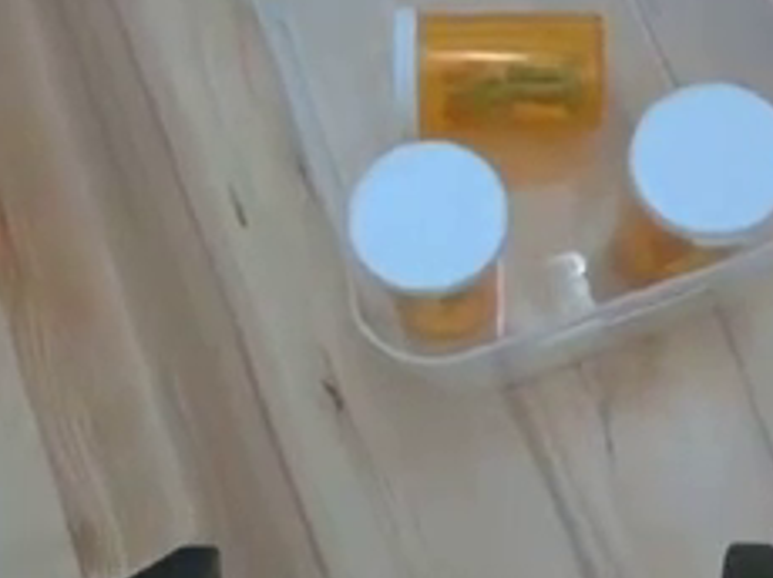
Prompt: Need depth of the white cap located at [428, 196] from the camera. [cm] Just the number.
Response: 30.9

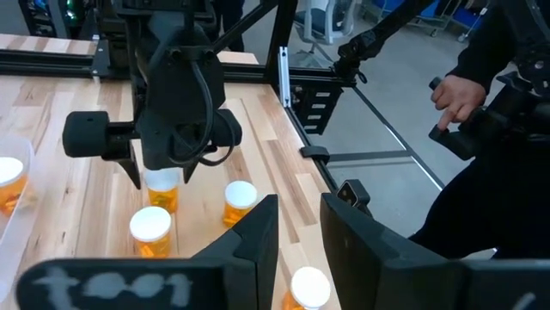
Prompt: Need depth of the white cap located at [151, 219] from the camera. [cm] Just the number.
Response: 33.2

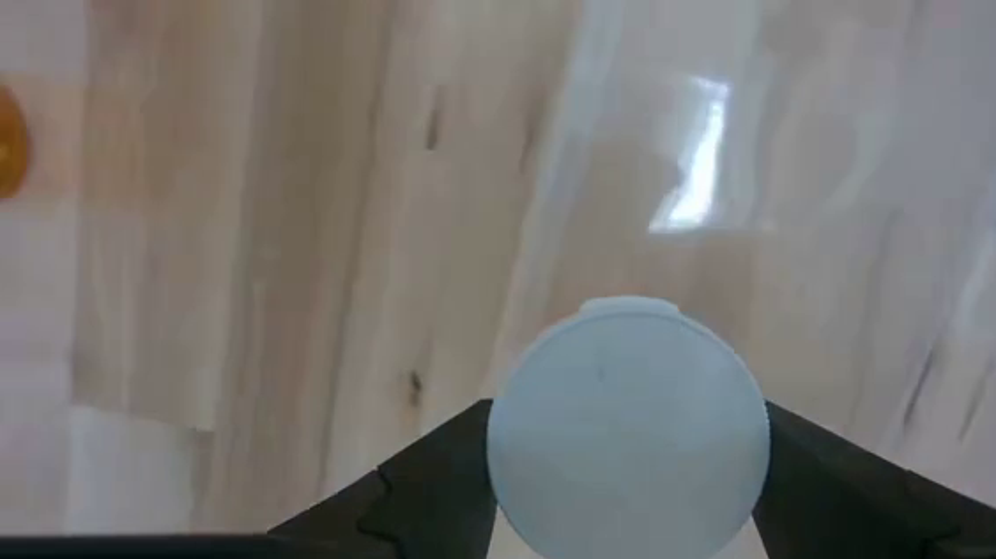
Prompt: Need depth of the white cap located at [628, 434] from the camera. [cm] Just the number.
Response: 8.7

